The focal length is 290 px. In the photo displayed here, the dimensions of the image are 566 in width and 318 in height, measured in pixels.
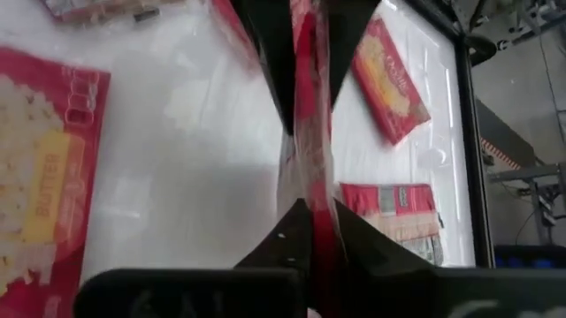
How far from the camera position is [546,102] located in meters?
3.58

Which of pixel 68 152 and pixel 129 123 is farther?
pixel 129 123

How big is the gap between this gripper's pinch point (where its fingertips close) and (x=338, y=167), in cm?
19.5

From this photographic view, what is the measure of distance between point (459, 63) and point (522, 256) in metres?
2.06

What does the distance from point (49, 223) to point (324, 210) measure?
15.3 centimetres

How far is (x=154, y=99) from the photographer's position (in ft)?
0.69

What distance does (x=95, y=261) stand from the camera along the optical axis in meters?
0.17

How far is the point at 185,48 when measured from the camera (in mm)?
231

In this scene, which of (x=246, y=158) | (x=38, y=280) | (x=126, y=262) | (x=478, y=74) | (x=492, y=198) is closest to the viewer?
(x=38, y=280)

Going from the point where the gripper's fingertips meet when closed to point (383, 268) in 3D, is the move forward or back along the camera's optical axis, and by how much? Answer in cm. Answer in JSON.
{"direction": "back", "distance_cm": 5.2}

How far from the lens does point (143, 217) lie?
190 mm

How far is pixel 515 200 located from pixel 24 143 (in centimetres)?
323.5

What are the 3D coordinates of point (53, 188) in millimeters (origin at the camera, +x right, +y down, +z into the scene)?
(-127, 15, 156)

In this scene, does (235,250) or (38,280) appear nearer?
(38,280)

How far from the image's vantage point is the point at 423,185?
35.5cm

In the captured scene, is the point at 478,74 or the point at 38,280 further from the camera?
the point at 478,74

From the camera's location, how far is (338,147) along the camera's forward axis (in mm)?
303

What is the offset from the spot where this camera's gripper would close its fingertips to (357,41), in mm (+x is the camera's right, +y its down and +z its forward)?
(18, -65, 2)

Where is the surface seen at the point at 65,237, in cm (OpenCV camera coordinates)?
(-11.9, 4.2, 15.5)

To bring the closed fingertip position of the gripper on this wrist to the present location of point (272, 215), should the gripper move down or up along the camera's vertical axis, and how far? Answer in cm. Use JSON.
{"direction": "down", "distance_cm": 2.8}

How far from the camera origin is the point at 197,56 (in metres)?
0.24

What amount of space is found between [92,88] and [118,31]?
5.5 cm

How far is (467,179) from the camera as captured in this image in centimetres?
44.5

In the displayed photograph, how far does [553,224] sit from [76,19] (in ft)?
10.08

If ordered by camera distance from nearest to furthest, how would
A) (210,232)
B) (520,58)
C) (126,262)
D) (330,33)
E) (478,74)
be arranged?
(330,33) → (126,262) → (210,232) → (478,74) → (520,58)

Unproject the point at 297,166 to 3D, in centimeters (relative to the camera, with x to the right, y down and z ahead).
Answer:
(0.5, 0.2, 10.8)

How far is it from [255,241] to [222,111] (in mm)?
109
